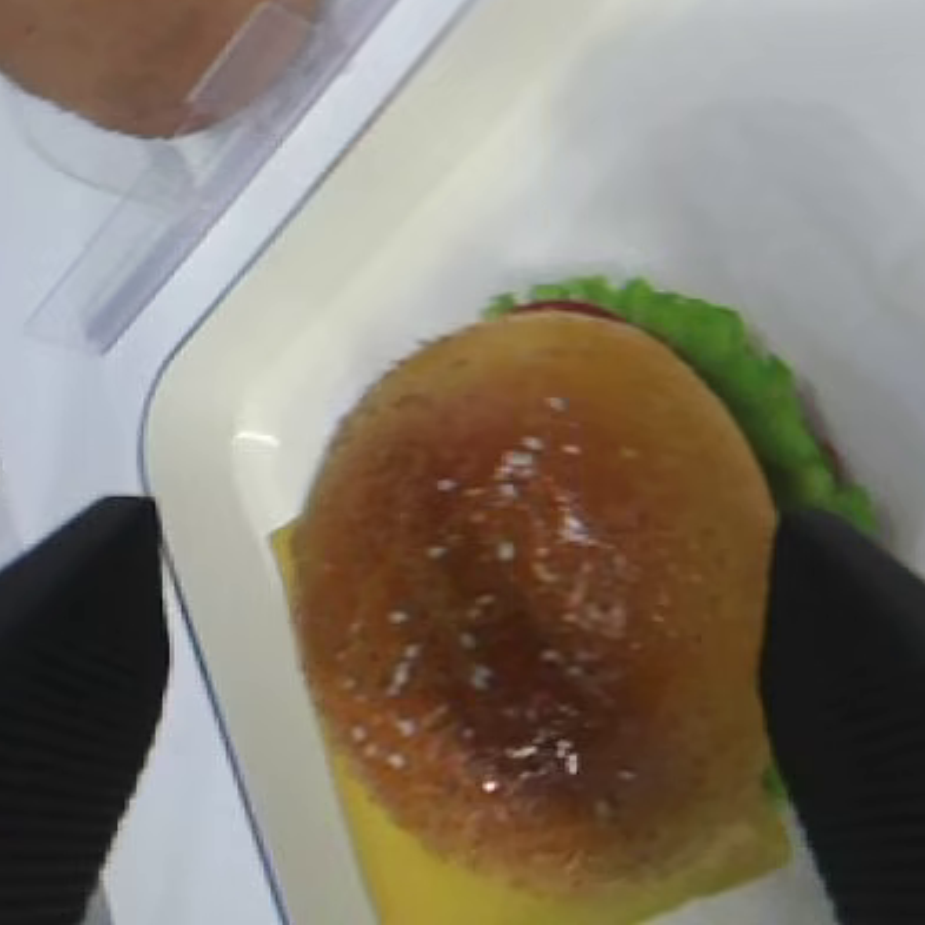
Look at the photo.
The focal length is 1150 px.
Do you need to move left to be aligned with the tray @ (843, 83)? no
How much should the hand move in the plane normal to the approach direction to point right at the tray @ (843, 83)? right 2.9 in / up 1.1 in
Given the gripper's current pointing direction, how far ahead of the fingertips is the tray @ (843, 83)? 5.2 in
